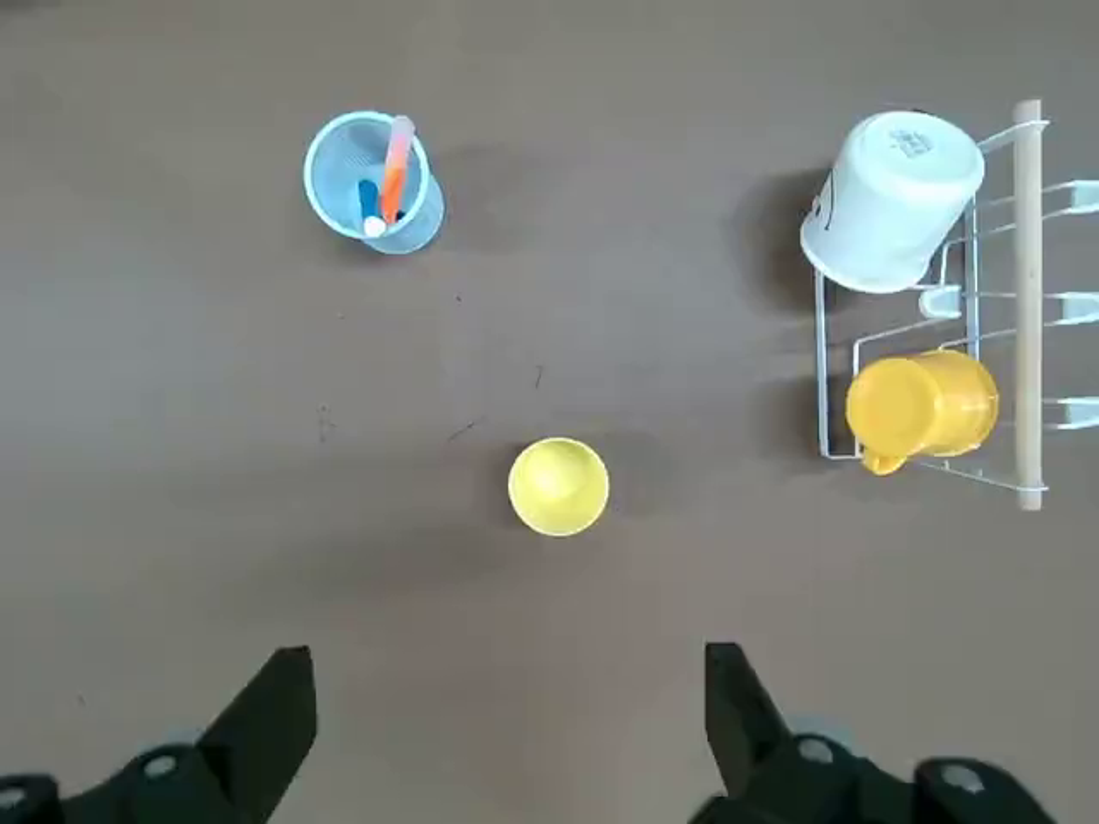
A grasp on the yellow IKEA cup near (933, 402) requires a jaw opening of about 9.7 cm.
The vector from the blue IKEA cup near (346, 155) to the yellow IKEA cup near (933, 402) has a length of 45.0 cm.
The blue IKEA cup near (346, 155) is at a depth of 50.5 cm.
